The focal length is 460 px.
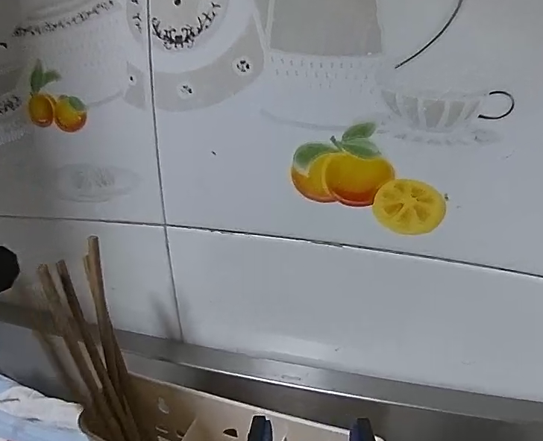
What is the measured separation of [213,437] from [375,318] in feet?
0.47

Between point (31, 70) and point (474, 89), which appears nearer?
point (474, 89)

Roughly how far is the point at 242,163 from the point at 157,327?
175mm

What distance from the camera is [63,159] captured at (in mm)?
349

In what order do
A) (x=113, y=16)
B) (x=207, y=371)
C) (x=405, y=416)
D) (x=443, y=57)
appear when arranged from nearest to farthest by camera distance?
(x=443, y=57) < (x=113, y=16) < (x=405, y=416) < (x=207, y=371)

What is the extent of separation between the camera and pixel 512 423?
287 millimetres

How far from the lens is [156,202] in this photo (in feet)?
1.11

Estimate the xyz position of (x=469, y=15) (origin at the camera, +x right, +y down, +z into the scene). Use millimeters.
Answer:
(106, -121, 224)

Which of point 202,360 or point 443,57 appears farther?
point 202,360

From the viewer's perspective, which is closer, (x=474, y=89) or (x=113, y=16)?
(x=474, y=89)

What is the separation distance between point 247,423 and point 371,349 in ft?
0.36

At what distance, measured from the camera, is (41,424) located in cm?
41.8

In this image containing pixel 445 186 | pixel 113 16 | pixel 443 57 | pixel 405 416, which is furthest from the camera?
pixel 405 416

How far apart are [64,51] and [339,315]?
11.42 inches

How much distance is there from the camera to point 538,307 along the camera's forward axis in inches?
10.74

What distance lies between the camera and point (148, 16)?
0.28m

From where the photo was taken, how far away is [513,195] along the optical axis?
254 mm

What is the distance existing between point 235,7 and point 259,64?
0.135 ft

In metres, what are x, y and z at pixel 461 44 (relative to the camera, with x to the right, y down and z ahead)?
(0.103, -0.105, 0.232)

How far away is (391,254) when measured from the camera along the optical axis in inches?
11.65

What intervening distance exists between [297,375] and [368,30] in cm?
25.4

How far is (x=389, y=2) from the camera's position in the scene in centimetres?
23.6

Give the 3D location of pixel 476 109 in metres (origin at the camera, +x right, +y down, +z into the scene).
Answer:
(0.116, -0.069, 0.243)
